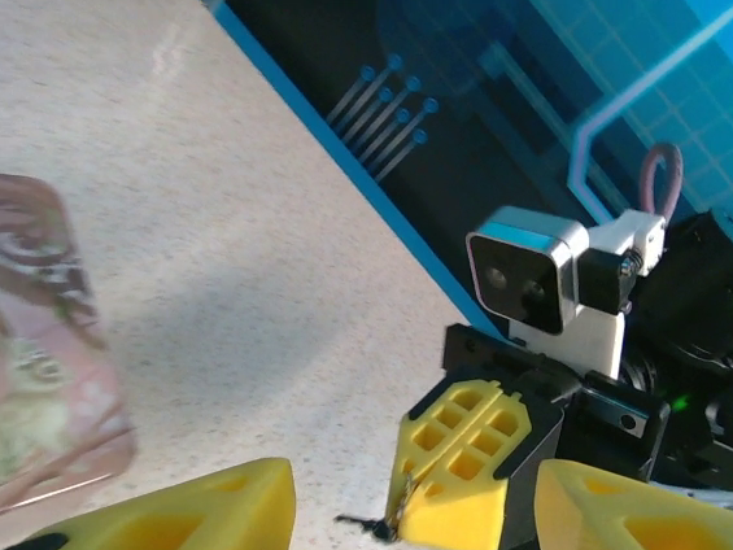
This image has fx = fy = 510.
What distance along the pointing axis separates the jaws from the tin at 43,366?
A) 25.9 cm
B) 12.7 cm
B
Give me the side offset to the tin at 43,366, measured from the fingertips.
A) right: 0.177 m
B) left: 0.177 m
B
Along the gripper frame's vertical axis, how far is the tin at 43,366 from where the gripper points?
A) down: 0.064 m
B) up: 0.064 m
A
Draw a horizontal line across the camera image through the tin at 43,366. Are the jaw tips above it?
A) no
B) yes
A
